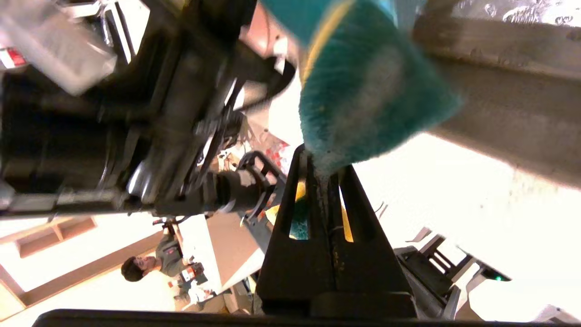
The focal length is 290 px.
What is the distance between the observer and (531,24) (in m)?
0.334

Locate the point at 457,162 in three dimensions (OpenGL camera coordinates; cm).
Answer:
(14.0, -0.1, -24.4)

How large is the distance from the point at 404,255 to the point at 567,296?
0.556m

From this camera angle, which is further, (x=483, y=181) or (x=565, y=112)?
(x=565, y=112)

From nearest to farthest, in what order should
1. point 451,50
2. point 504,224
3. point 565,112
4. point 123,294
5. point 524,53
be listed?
point 504,224, point 565,112, point 524,53, point 451,50, point 123,294

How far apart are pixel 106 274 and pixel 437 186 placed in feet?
10.988

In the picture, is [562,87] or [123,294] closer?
[562,87]

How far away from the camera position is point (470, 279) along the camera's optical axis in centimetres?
101.2

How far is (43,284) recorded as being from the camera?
2652 millimetres

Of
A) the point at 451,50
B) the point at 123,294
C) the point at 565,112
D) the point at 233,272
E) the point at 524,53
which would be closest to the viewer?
the point at 565,112

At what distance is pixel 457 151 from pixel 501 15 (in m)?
0.238

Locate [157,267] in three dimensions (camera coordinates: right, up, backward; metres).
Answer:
(-1.142, -0.906, -2.522)

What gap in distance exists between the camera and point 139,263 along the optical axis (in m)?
2.447

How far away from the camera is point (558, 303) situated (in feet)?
0.726

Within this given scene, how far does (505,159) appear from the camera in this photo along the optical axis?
0.705 feet

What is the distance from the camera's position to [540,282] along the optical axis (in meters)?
0.224

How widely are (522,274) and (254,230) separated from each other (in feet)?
1.536

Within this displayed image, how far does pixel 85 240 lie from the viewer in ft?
11.992

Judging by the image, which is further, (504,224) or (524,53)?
(524,53)

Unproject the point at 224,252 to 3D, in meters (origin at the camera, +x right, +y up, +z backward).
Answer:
(-0.345, -0.474, -1.538)

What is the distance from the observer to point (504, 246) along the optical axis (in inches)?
9.35

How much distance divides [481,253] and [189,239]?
1598 millimetres

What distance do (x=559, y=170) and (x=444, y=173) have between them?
76mm
